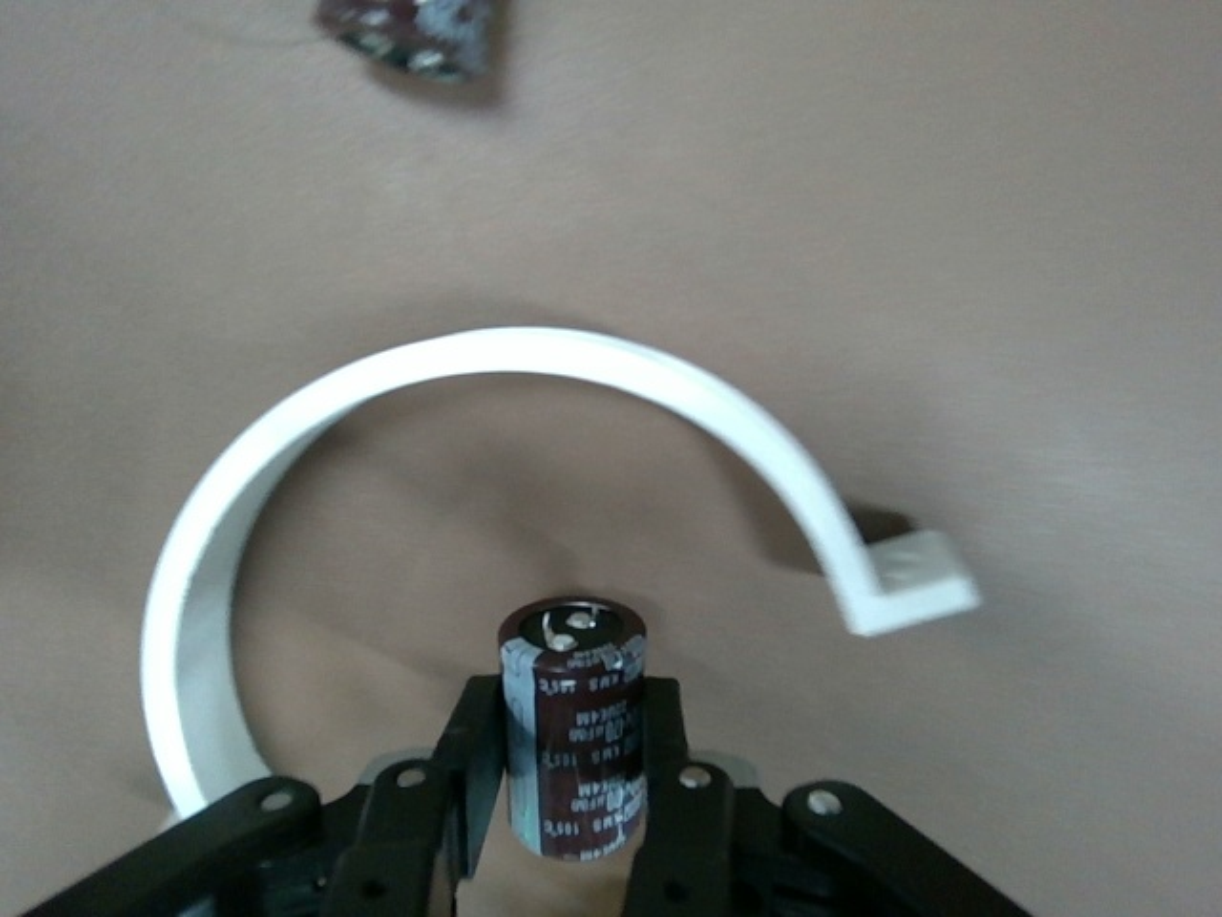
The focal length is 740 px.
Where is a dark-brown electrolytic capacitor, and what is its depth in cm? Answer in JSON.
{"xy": [573, 726], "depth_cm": 14.0}
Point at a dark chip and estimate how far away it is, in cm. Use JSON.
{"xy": [411, 29], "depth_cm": 12.4}
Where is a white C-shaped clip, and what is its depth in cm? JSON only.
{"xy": [480, 365], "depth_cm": 14.9}
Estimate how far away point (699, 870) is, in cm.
8.9
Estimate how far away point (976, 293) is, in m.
0.16
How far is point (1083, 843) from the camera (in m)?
0.20
